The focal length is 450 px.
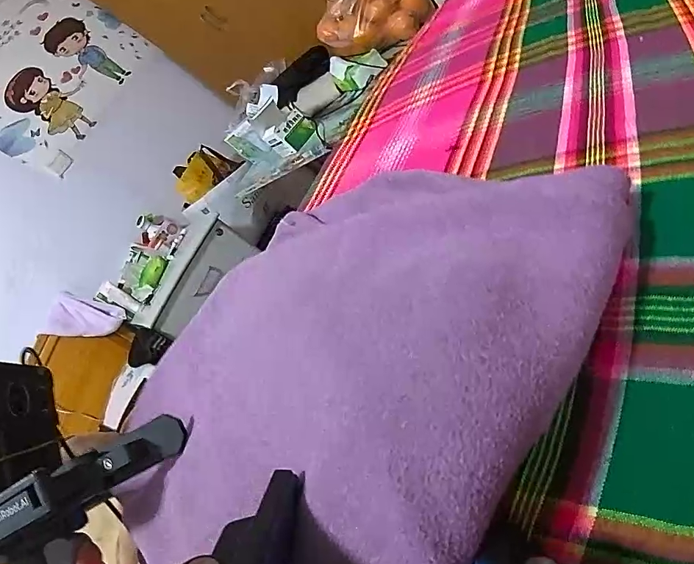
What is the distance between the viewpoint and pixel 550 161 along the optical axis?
180 millimetres

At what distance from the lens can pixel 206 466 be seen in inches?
6.18

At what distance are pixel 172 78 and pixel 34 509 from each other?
1987 mm

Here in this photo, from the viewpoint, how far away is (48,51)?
1.406 meters

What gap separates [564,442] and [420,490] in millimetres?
46

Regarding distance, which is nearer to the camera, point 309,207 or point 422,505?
point 422,505

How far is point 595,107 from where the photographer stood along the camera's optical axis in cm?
17.9

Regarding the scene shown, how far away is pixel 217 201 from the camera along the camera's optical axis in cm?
159.9

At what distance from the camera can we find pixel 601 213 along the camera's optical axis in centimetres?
11.7

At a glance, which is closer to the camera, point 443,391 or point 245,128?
point 443,391

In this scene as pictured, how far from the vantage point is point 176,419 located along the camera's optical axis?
18.0cm

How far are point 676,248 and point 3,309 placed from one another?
176.5 centimetres

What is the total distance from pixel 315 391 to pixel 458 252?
0.061m

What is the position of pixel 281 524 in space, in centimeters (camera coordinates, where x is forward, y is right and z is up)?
(9.4, -1.6, -5.6)

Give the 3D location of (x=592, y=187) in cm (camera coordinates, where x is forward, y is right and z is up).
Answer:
(12.5, 7.5, 3.3)

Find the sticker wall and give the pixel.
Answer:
(9, 90)

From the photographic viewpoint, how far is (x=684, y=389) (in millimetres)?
90

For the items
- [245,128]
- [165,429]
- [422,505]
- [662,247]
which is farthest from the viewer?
[245,128]
